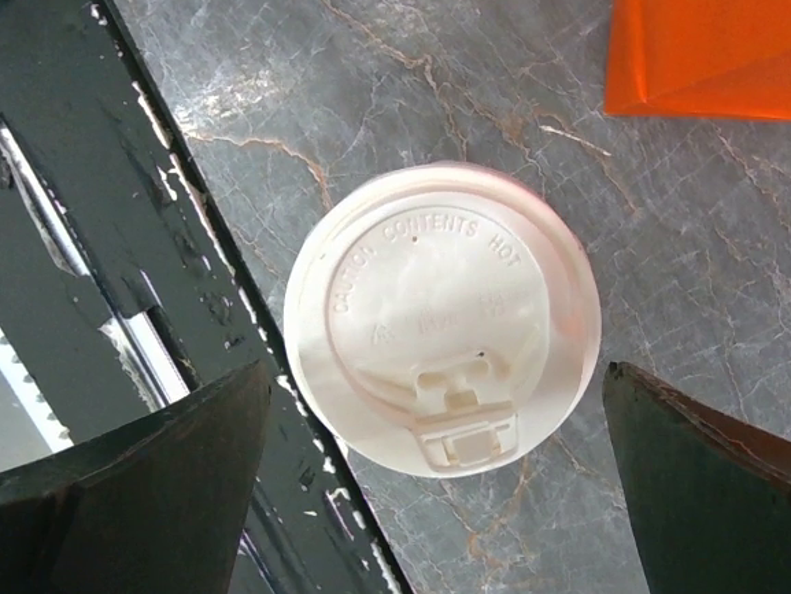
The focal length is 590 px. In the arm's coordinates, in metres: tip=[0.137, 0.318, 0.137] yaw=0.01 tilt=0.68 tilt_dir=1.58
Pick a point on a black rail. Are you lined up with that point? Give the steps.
Black rail: at (69, 183)
Where the gripper would land if it went straight down: (435, 360)
Gap right in the picture ~ -0.166 m
Gap up in the picture ~ 0.047 m
Picture right, in the arm's axes = (cos(yaw), sin(yaw)) = (cos(0.01), sin(0.01)) = (1.000, 0.010)
Picture up, in the arm's axes = (-sin(yaw), cos(yaw)) = (-0.010, 1.000)
Move = gap right * picture right + gap up * picture up = -0.166 * (1.000, 0.010) + 0.047 * (-0.010, 1.000) = (-0.166, 0.045) m
New position = tip + move = (0.137, 0.318) + (-0.166, 0.045) = (-0.029, 0.363) m
Length of the move = sqrt((-0.166)**2 + 0.045**2) = 0.172 m
Lined up (within 0.02 m)? 0.172 >= 0.02, so no
